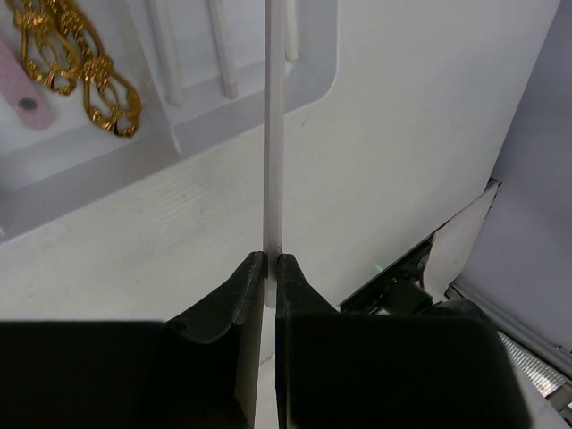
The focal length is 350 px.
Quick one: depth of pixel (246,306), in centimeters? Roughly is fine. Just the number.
9
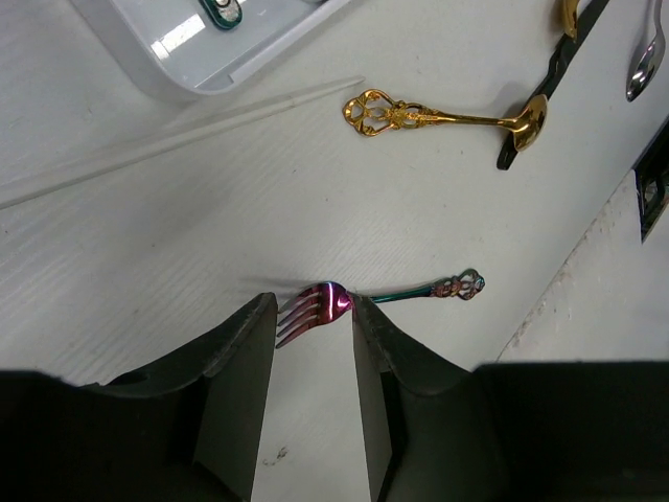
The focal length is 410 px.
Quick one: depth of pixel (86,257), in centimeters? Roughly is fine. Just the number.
17
